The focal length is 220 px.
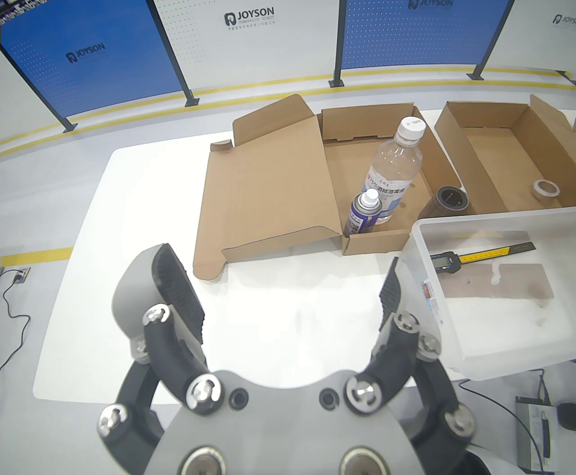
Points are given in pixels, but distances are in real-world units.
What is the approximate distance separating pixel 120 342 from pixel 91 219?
0.311 meters

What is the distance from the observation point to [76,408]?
1025mm

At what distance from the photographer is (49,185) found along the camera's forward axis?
181.2cm

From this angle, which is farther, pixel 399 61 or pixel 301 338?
pixel 399 61

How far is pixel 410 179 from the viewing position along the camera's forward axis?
11.82 inches

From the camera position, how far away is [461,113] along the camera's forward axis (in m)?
0.472

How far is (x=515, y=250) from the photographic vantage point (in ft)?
1.144

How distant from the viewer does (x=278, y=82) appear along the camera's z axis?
84.16 inches

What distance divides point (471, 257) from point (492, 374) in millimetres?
209

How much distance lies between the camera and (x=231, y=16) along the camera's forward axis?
5.361 feet

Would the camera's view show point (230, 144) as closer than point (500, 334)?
No

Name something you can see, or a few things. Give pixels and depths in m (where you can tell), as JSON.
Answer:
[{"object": "black sleeve", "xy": [449, 199], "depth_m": 0.346}, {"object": "small spray can", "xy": [362, 217], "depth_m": 0.317}, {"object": "caliper", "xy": [477, 256], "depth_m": 0.350}, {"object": "clear tub", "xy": [494, 218]}, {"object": "clear bottle", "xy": [393, 171]}, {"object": "worktop", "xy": [149, 188], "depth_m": 0.503}]

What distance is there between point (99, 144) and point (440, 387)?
290.0 centimetres

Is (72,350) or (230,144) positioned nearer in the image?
(72,350)

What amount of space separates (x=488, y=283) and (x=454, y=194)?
157 mm

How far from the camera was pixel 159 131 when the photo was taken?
201.3cm

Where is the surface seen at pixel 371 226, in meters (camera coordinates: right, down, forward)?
(0.139, -0.033, 0.339)

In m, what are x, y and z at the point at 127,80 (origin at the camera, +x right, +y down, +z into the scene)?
(-1.539, -1.639, 1.980)
